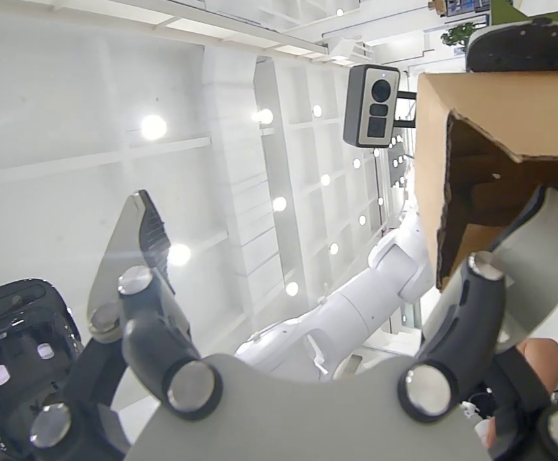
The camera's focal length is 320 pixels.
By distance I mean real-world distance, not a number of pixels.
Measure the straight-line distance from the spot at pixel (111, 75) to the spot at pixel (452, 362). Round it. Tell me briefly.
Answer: Looks like 16 ft.
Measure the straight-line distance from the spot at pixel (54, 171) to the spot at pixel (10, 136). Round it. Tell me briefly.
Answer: Looks like 2 ft.
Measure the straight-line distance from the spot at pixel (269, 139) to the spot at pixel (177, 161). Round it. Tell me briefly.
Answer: Looks like 5 ft.
